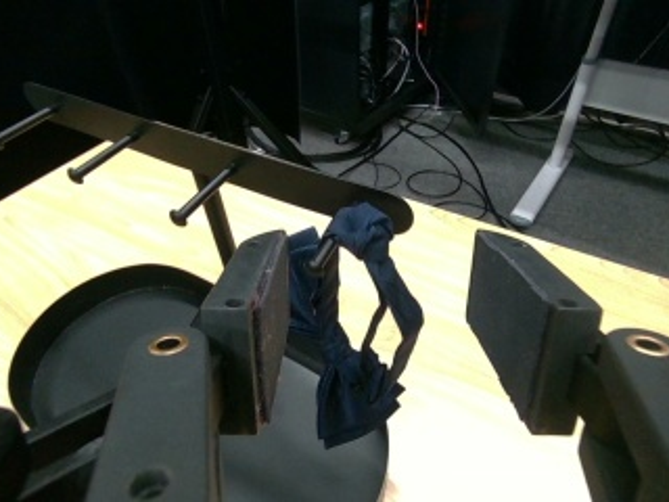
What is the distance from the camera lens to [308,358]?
345mm

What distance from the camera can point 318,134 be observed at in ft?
5.958

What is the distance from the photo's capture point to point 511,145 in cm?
173.3

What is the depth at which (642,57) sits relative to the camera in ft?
4.913

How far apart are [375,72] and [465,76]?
0.344 meters

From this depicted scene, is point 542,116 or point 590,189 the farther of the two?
point 542,116

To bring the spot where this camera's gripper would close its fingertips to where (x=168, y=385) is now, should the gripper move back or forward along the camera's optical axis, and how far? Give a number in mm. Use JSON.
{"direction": "back", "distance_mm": 53}

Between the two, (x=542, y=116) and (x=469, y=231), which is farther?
(x=542, y=116)

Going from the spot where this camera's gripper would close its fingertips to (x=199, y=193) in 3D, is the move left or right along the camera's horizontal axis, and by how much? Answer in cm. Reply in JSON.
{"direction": "left", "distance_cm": 7.2}

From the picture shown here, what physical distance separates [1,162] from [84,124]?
39.89 inches

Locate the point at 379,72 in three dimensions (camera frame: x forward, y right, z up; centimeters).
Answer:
(175.8, 17.5, 69.4)

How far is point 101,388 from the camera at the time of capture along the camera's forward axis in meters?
0.344

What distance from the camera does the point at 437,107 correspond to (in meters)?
1.931

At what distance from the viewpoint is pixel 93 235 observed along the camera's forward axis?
1.571 feet

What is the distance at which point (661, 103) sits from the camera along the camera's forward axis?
4.243 feet

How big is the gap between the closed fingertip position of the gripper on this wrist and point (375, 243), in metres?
0.060

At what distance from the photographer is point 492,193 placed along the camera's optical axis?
60.13 inches

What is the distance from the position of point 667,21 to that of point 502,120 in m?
0.604

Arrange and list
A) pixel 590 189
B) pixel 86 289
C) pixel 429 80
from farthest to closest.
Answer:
pixel 429 80
pixel 590 189
pixel 86 289

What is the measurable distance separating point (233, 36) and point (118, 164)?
0.969m

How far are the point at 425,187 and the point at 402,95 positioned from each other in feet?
1.556

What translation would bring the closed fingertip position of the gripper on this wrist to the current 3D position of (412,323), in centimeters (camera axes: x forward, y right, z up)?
(7.1, 2.1, -2.3)

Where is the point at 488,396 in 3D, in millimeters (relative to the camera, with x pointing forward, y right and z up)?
(320, 109, -103)

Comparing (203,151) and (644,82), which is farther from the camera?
(644,82)

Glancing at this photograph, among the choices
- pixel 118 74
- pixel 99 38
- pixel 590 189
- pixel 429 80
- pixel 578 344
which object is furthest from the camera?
pixel 429 80

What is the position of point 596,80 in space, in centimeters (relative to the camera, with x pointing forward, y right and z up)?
(135.4, 79.5, 51.6)

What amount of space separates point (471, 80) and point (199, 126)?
3.111ft
